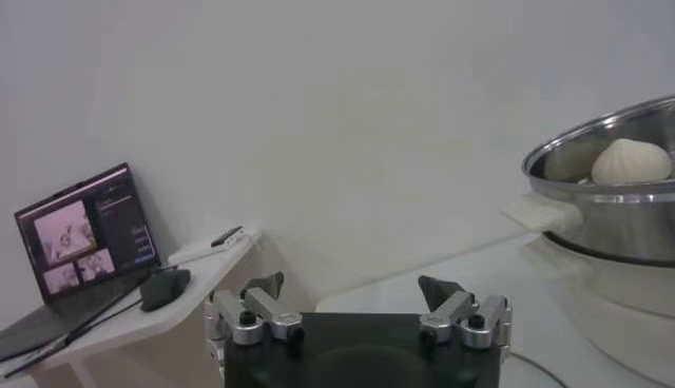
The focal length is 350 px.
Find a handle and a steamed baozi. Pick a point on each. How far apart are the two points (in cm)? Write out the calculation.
Handle: pixel (542, 214), depth ≈ 34.1 cm
Steamed baozi: pixel (634, 161), depth ≈ 40.8 cm
Difference in the image plane ≈ 16.0 cm
Depth difference = 40.8 - 34.1 = 6.7 cm
Distance = √(difference in the image plane² + depth difference²) = √(16.0² + 6.7²) = 17.3 cm
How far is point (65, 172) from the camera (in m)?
0.832
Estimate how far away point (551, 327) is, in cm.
46.2
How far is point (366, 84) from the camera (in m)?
0.684
